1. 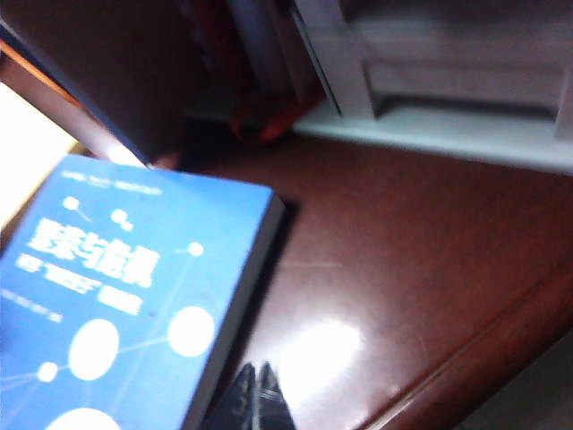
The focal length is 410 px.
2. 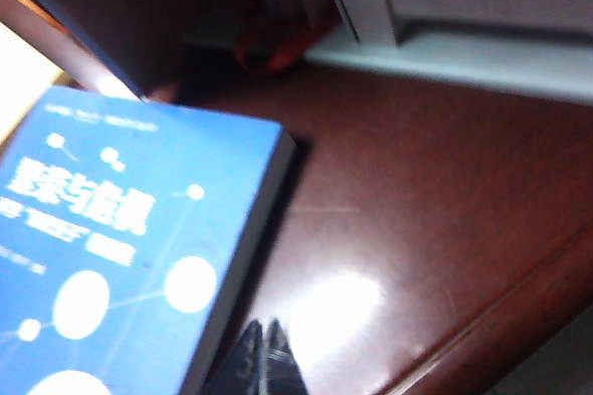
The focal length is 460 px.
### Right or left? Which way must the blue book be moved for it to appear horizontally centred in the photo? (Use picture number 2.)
Right

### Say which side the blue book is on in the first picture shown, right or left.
Left

